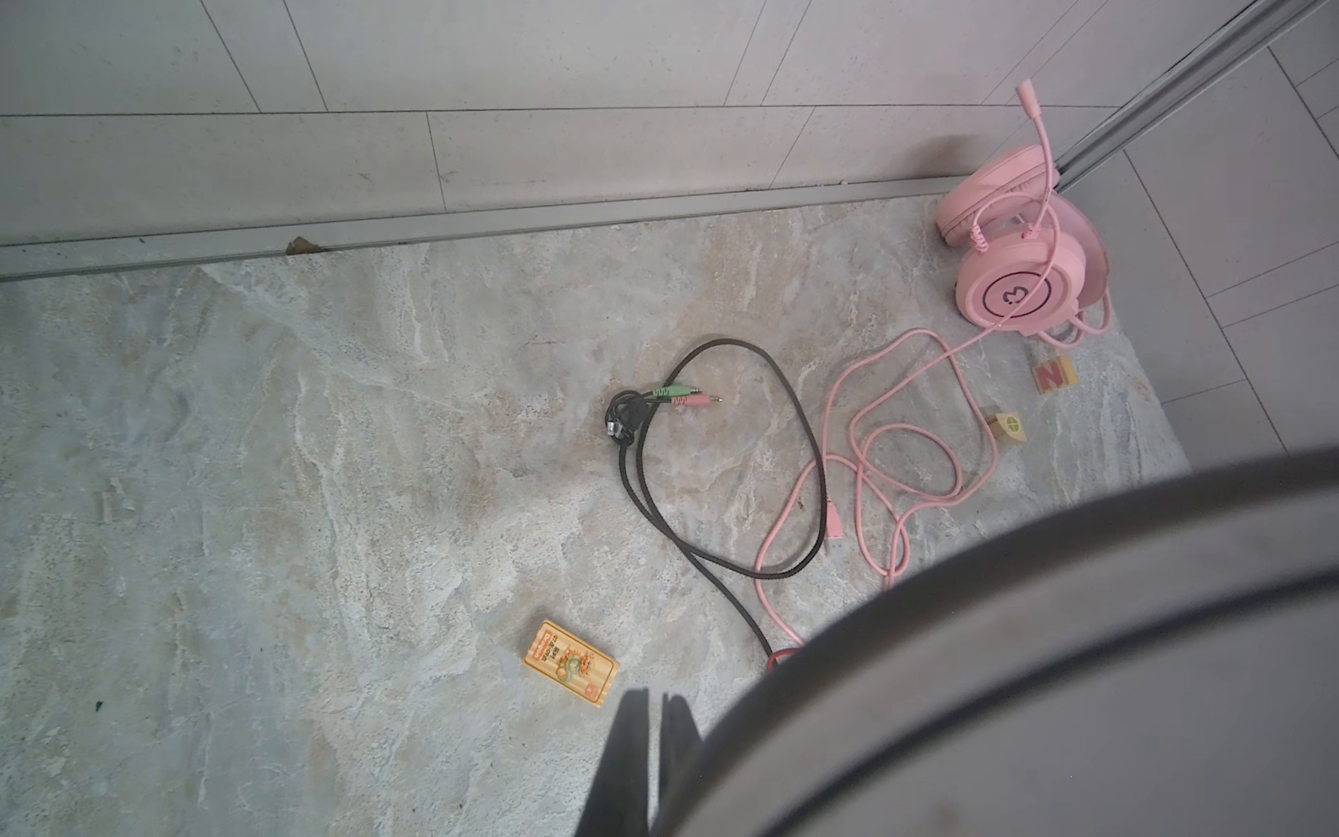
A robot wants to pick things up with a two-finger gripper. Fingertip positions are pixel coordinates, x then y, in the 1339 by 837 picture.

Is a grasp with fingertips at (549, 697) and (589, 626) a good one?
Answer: Yes

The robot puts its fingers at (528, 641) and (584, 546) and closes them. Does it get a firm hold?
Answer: No

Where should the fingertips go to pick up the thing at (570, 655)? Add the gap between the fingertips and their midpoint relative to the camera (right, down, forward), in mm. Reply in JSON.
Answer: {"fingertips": [[551, 699], [589, 624]], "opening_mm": 50, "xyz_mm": [-52, 139, 323]}

